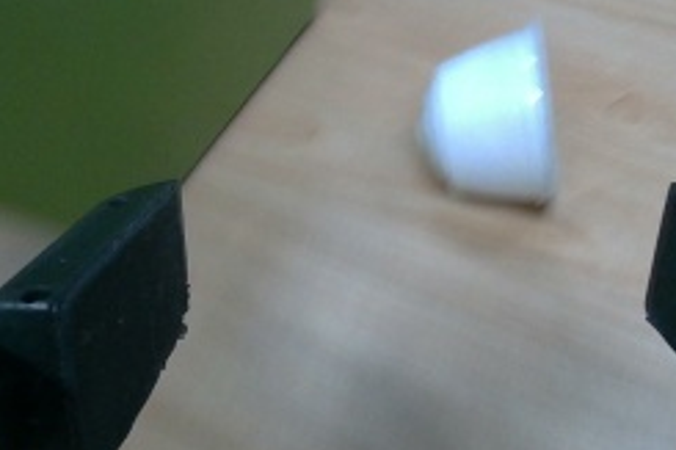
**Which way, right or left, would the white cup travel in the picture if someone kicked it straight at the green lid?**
left

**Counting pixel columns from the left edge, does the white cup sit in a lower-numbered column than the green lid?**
no

